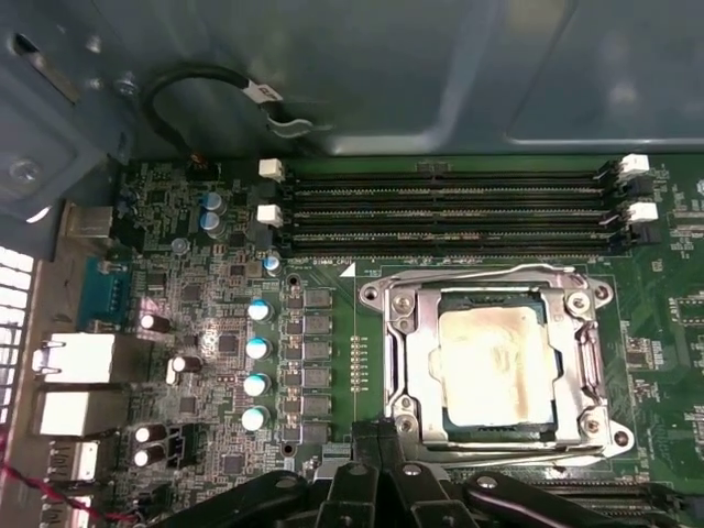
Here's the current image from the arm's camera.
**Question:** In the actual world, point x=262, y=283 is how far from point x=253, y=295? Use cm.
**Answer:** 0.6

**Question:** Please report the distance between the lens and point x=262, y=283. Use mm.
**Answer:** 182

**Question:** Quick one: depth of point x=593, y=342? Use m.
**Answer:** 0.167

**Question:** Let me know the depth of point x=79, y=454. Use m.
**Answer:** 0.154

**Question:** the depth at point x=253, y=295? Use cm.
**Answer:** 18.1

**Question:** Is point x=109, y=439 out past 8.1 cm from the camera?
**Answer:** yep

